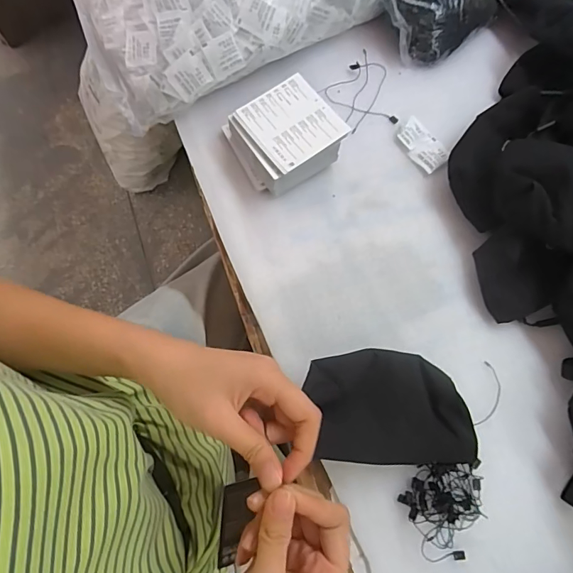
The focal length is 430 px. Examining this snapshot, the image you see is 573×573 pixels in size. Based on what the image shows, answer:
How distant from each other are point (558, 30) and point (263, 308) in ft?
1.580

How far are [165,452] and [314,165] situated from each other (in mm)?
345

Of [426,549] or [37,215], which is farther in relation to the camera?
[37,215]

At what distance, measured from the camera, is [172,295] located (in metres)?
0.570

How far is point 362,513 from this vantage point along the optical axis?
404 mm

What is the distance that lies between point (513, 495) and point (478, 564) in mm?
72

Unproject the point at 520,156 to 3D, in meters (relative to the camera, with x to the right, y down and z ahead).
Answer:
(0.237, -0.131, 0.431)

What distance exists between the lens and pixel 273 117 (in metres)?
0.483

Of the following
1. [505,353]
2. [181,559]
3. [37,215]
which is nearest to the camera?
[181,559]

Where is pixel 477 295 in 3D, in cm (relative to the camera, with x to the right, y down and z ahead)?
(21.2, 1.0, 47.1)

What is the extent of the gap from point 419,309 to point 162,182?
3.848 feet

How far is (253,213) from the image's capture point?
505mm

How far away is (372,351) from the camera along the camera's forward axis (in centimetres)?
40.0

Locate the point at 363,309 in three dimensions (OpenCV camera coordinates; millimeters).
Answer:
(84, 26, 466)

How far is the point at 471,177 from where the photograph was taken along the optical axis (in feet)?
1.518

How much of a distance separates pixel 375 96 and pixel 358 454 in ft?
1.430

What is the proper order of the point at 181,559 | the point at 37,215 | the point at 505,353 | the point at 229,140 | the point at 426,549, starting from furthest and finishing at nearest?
1. the point at 37,215
2. the point at 229,140
3. the point at 505,353
4. the point at 426,549
5. the point at 181,559

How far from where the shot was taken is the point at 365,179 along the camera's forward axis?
1.693ft

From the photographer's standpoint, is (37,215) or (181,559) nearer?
(181,559)

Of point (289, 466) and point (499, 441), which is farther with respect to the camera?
point (499, 441)

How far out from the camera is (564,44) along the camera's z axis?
506mm

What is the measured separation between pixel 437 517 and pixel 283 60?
21.98 inches

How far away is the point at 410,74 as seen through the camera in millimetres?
564
